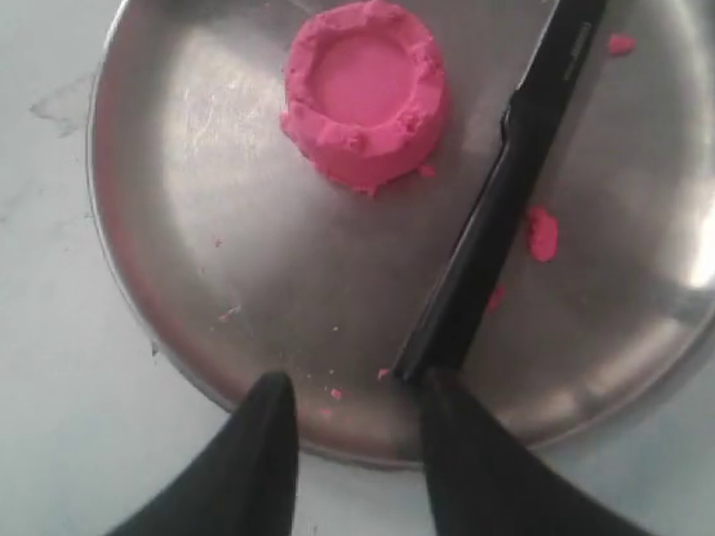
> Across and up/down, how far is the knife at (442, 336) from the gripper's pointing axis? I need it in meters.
It's 0.037 m right and 0.029 m down in the gripper's frame.
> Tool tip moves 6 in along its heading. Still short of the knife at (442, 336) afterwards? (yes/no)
No
